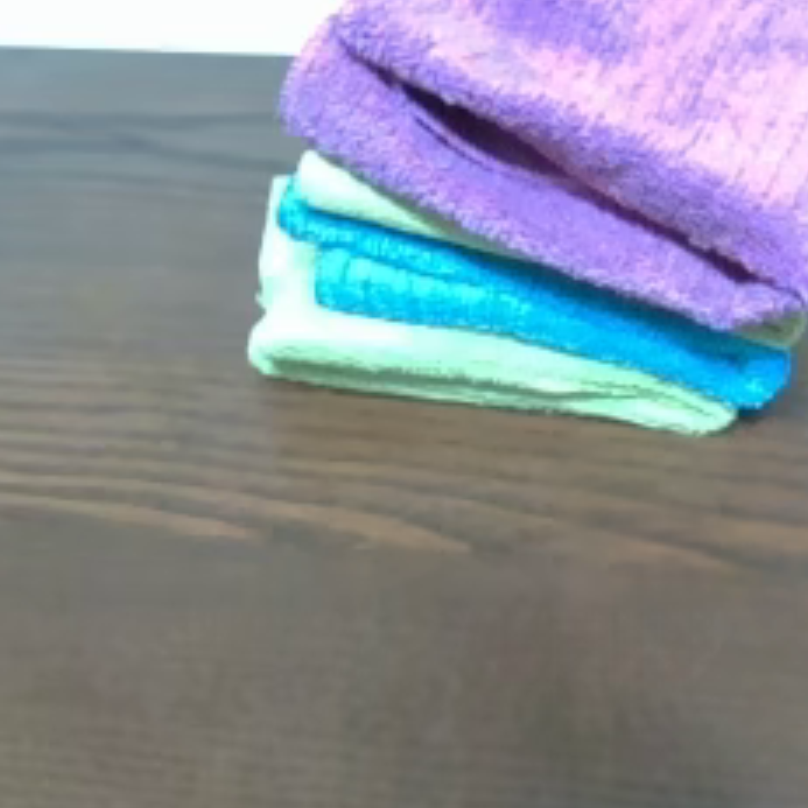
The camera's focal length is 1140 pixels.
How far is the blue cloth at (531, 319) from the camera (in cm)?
34.3
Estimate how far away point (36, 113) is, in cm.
52.5
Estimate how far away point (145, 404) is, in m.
0.370
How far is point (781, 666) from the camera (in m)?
0.293
